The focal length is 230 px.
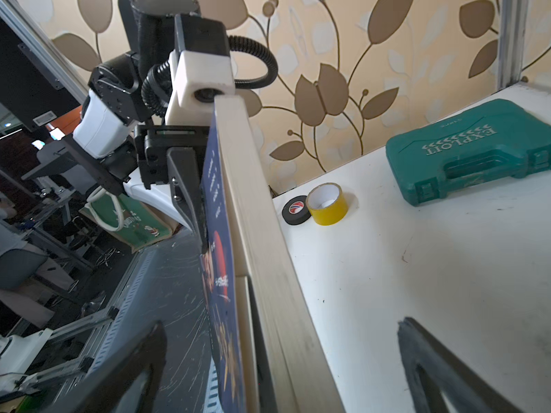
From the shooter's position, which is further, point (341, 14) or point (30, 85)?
point (30, 85)

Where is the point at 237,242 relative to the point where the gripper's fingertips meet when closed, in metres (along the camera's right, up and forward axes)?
(-0.018, 0.035, 0.003)

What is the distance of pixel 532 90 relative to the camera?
0.533m

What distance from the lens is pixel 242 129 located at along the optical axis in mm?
123

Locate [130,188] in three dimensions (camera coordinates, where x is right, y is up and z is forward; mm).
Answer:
(-284, 33, 456)

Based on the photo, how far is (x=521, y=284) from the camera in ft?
0.993

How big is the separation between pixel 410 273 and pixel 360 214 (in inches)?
6.60

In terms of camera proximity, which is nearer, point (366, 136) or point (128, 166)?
point (128, 166)

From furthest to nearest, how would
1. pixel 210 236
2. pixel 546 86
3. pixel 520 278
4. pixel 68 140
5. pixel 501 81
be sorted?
1. pixel 501 81
2. pixel 546 86
3. pixel 68 140
4. pixel 520 278
5. pixel 210 236

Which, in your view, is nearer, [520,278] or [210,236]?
[210,236]

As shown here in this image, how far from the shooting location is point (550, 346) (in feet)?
0.834

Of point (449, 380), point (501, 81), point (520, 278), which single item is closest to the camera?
point (449, 380)

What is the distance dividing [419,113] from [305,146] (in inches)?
13.93

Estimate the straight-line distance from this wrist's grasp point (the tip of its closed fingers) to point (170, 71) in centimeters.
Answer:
19.2

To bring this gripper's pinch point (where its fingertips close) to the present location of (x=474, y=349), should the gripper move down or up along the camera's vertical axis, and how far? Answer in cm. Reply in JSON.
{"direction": "down", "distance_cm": 11.4}

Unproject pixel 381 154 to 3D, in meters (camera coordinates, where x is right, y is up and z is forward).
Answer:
(0.294, 0.136, 0.636)

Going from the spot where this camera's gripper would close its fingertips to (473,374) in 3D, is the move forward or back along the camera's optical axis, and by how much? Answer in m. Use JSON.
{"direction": "back", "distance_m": 0.029}

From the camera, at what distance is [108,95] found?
305 millimetres

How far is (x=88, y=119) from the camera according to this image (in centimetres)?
36.6

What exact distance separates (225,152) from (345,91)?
0.648 metres

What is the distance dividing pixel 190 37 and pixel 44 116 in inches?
33.70

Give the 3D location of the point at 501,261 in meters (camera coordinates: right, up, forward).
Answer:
(0.326, -0.074, 0.332)

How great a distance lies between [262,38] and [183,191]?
0.540 metres

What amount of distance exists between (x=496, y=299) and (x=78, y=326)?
1.034 metres

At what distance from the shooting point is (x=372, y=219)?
49.6cm

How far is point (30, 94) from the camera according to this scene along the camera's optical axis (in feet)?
2.194

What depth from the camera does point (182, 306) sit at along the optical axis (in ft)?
1.948
